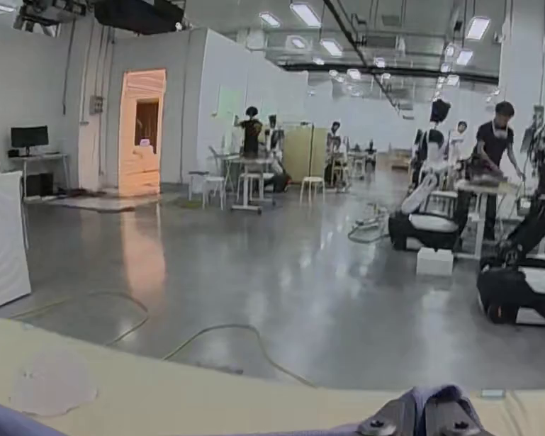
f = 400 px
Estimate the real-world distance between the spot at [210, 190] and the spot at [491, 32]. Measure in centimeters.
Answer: 545.5
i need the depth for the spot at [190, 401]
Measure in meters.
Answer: 0.886
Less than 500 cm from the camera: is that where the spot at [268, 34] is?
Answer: Nope.
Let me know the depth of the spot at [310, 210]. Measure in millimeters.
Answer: 5877
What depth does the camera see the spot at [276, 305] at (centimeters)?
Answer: 261.8
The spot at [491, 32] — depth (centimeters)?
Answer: 574.0
